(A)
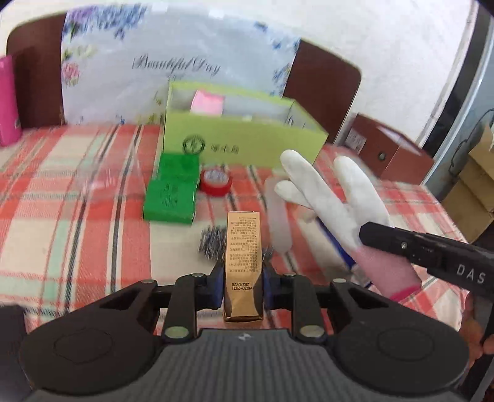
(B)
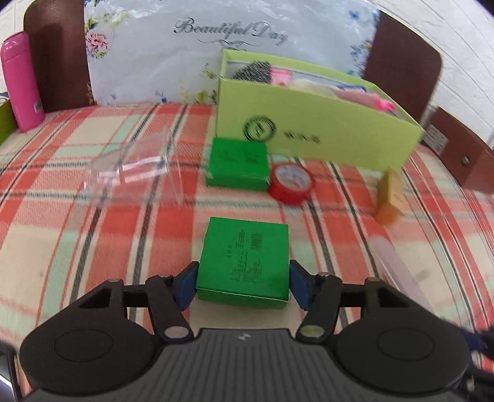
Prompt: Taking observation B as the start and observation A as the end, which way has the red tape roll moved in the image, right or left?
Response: left

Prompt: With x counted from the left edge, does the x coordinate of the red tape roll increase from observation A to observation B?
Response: yes

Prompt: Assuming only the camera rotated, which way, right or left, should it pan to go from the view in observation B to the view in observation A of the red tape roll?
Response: right

